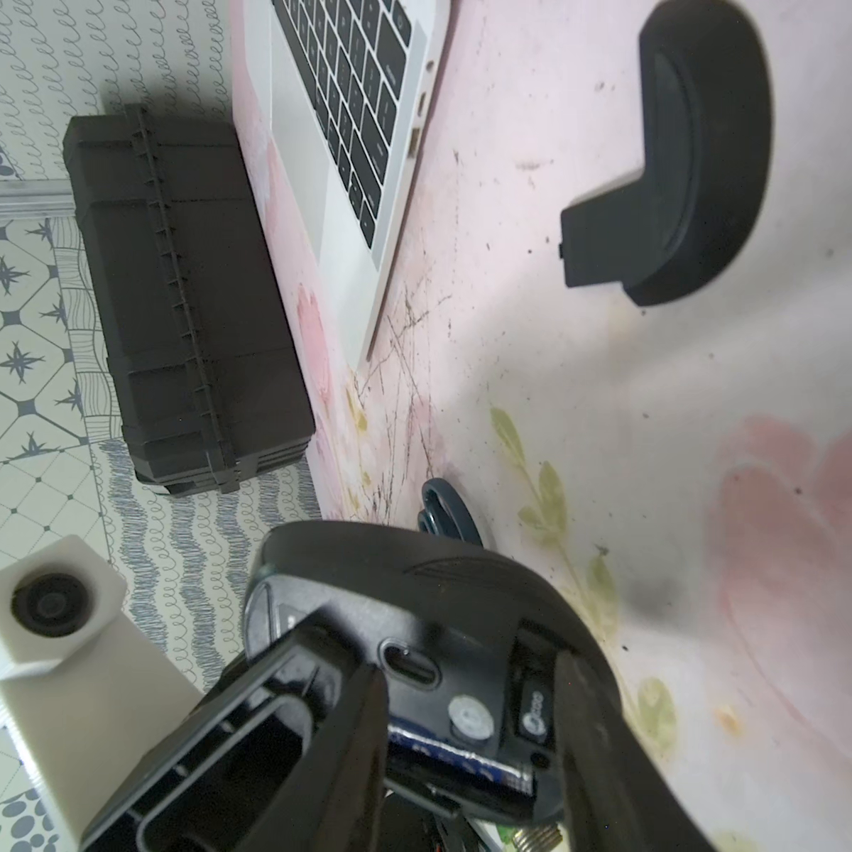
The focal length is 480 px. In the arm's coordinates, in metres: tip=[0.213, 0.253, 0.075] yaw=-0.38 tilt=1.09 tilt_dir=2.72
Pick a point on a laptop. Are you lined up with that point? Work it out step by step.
Laptop: pixel (341, 60)
Going straight down, the gripper lands at: (482, 681)
Offset right in the picture: about -0.213 m
Offset up in the picture: about 0.136 m
Picture right, in the arm's axes = (cos(yaw), sin(yaw)) = (cos(-0.38), sin(-0.38)) = (0.929, -0.371)
Picture up, in the arm's axes = (-sin(yaw), cos(yaw)) = (0.371, 0.929)
Move = offset right * picture right + offset up * picture up = -0.213 * (0.929, -0.371) + 0.136 * (0.371, 0.929) = (-0.147, 0.205) m
Target = tip + move = (0.213, 0.253) + (-0.147, 0.205) = (0.066, 0.458) m
Length of the move = sqrt((-0.147)^2 + 0.205^2) = 0.252 m
Lined up (within 0.02 m)? 0.252 >= 0.02, so no
